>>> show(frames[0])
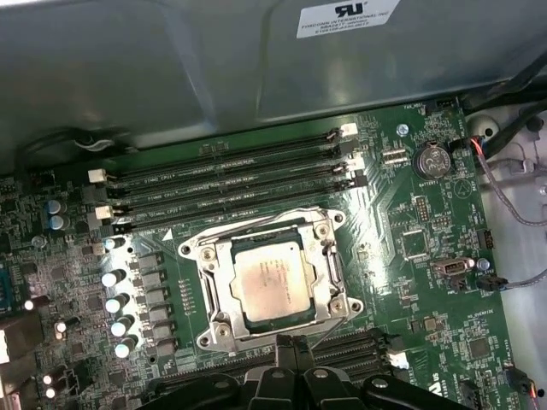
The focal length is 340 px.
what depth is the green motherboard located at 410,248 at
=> 21.3 cm
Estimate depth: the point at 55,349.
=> 19.4 cm
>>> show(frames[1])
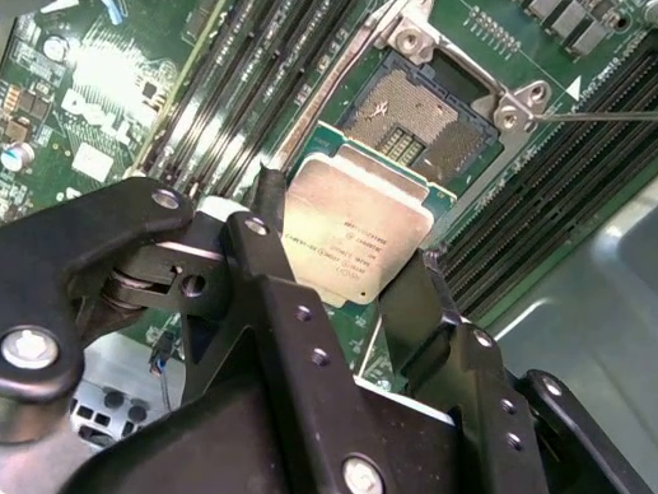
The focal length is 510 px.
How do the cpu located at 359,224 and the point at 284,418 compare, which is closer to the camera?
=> the point at 284,418
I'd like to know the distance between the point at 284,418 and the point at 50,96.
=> 16.6 cm
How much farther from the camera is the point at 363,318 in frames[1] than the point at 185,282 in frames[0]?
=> 3.5 cm
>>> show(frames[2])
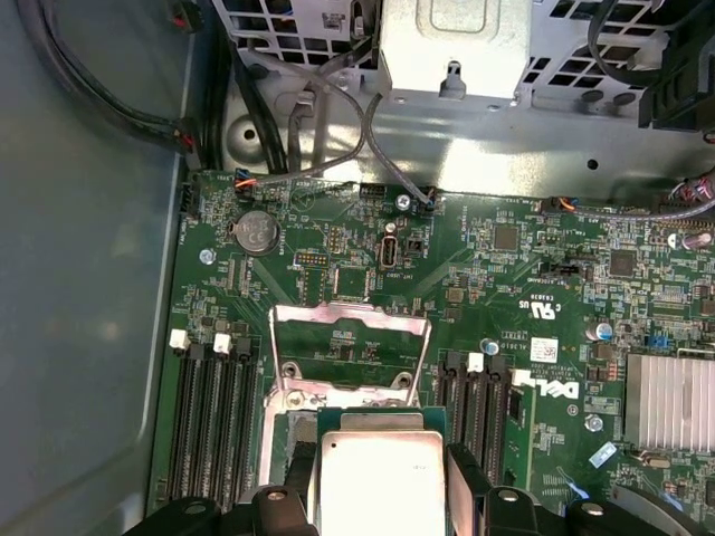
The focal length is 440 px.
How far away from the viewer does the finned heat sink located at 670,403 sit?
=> 20.2 cm
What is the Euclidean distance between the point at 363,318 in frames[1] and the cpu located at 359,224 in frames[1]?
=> 10.0 cm
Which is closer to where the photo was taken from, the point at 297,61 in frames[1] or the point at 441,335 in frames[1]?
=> the point at 441,335 in frames[1]
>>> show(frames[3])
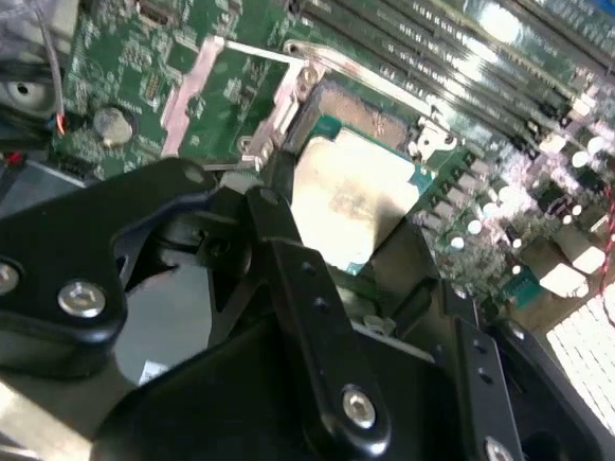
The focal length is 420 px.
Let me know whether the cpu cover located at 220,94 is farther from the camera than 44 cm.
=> no
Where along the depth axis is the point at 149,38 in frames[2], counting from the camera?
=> 18.0 cm
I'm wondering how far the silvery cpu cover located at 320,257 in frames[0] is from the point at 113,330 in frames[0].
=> 12.6 cm
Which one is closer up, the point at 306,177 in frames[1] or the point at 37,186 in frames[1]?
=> the point at 306,177 in frames[1]
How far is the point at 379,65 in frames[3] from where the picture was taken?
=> 20.1 cm
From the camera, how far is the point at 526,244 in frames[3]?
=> 26.1 cm
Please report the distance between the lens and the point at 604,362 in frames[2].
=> 21.4 cm
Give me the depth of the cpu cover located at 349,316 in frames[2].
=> 21.5 cm
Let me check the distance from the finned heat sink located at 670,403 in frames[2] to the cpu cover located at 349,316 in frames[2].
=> 15.5 cm
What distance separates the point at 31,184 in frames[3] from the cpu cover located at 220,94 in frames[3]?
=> 11.2 cm
